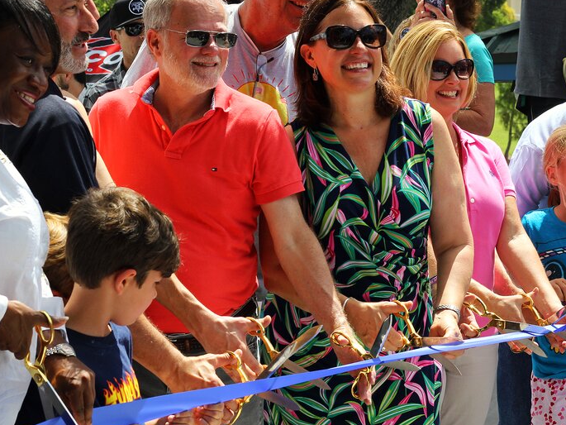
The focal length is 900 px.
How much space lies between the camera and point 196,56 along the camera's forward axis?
3065mm

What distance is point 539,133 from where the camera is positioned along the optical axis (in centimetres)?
424

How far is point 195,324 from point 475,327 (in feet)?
3.22

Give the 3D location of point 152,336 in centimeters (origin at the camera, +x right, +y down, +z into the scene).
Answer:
(-38, 36, 261)

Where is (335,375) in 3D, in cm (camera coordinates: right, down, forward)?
(17, 53, 291)

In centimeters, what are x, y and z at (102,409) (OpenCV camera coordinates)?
(-43, 47, 218)

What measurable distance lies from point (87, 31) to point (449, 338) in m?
1.61

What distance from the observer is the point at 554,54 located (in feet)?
18.6

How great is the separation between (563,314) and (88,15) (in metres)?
2.05

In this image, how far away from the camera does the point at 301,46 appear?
313cm

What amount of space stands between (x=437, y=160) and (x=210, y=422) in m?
1.21

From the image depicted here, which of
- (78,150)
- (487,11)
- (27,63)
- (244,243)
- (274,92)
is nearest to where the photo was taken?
(27,63)

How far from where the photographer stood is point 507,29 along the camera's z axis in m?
10.1

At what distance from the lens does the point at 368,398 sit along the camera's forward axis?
8.69ft

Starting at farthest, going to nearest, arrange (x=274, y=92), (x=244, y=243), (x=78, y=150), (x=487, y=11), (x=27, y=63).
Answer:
(x=487, y=11) > (x=274, y=92) > (x=244, y=243) > (x=78, y=150) > (x=27, y=63)

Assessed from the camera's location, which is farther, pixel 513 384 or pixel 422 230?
pixel 513 384

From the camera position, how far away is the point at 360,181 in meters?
2.95

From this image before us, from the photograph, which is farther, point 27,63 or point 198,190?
point 198,190

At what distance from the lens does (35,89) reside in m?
2.19

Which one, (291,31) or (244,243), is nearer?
(244,243)

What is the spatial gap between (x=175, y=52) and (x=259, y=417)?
1.34 metres

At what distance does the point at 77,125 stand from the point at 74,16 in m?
0.68

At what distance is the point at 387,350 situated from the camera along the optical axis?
2874 millimetres
